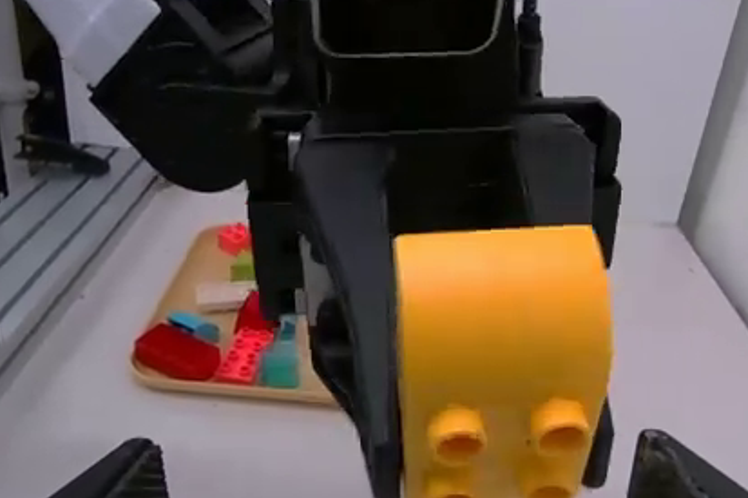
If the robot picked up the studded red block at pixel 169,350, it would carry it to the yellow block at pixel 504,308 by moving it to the right in the frame.
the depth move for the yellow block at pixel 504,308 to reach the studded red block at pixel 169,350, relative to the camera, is farther
